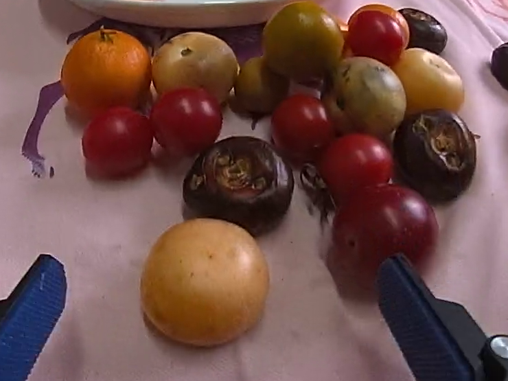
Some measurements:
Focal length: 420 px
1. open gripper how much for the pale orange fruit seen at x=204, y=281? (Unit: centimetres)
4.1 cm
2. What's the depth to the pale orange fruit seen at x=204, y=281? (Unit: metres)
Somewhere near 0.122 m.
